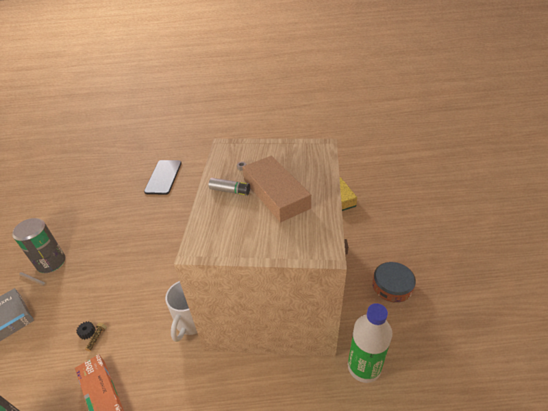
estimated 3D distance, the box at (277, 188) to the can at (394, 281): 34.9 centimetres
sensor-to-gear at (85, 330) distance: 79.7 centimetres
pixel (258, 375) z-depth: 73.2 centimetres
